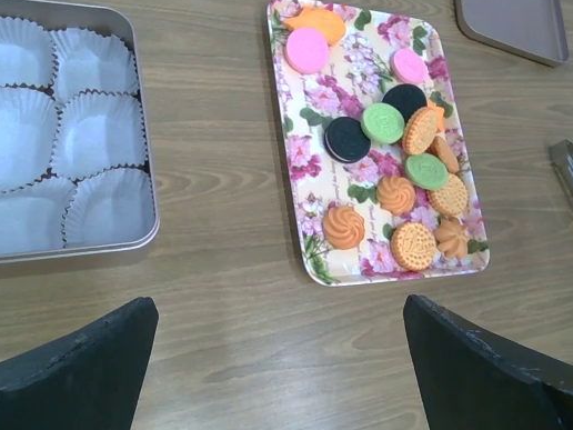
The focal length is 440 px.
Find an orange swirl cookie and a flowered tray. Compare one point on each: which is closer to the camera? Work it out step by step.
Orange swirl cookie: at (342, 225), depth ≈ 39.6 cm
Flowered tray: at (354, 79), depth ≈ 45.5 cm
Comparison: 39.6 < 45.5
Closer to the camera: orange swirl cookie
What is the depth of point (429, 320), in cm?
12.6
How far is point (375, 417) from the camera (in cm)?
38.6
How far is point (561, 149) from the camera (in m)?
0.547
